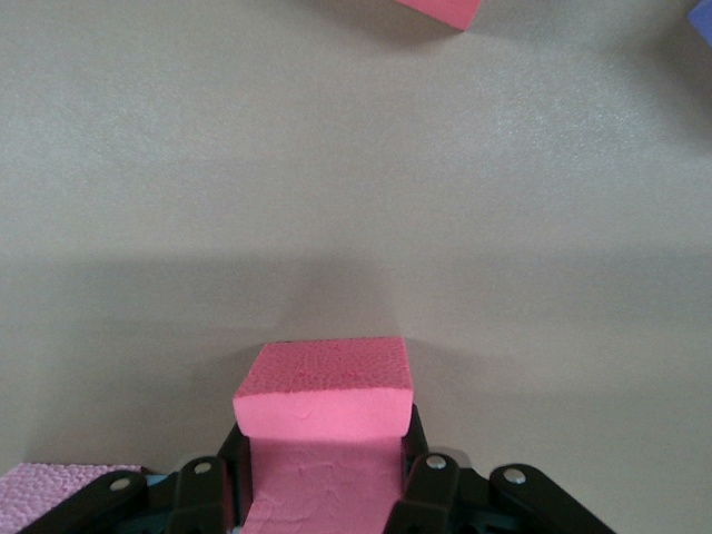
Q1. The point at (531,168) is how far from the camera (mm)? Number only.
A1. 173

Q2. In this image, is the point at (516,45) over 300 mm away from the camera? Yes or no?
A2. no

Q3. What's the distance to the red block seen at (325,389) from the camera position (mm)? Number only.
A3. 133

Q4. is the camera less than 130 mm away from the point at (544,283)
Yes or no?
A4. no

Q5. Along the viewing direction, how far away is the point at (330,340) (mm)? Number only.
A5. 187

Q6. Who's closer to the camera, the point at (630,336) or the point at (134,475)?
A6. point at (134,475)

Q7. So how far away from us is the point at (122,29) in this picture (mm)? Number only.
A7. 173

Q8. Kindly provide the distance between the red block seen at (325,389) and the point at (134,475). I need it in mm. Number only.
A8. 55

